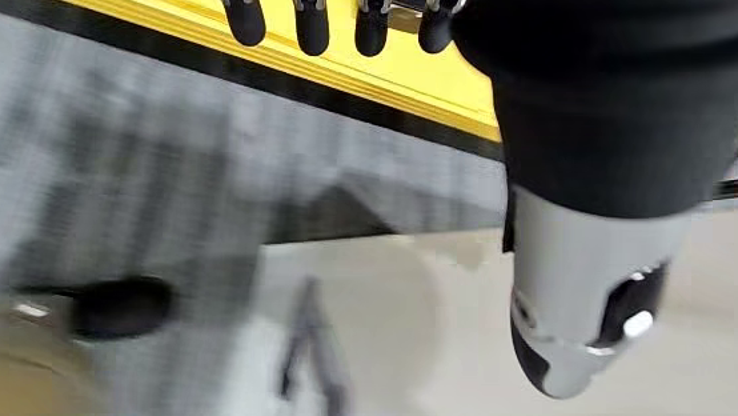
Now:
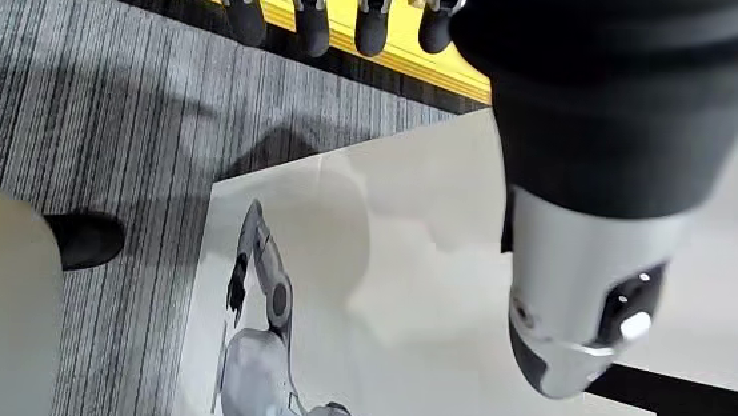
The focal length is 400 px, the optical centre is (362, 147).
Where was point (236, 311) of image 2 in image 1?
[289, 403]
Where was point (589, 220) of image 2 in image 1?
on the gripper
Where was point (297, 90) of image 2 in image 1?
[353, 146]
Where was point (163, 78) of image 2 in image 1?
[221, 138]
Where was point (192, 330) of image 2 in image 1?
[239, 410]
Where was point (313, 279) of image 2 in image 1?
[378, 388]
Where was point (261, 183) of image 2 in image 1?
[317, 256]
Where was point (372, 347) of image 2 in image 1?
out of view
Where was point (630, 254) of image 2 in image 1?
on the gripper
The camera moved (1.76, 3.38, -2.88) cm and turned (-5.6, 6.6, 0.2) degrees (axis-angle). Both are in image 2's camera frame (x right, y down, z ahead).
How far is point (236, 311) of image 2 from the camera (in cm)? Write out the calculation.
Match in image 1: (289, 403)
Lens distortion: small
With the camera's turn undone = (289, 403) rotated by (5.6, -6.6, -0.2) degrees = (246, 357)
Shift in y = 357 − 311 = 46 px
Pixels from centre = 357 − 147 = 210 px
Depth = (focal length × move down − pixels from centre × move ahead) ÷ shift = (400 × 3.38 − 210 × (-2.88)) ÷ 46 = (1352 − (-604.8)) ÷ 46 = 1956.8 ÷ 46 = 42.5 cm
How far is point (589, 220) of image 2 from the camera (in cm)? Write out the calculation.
Match in image 1: it moves with the camera, so can't triangulate
Depth ≈ 6.7 cm
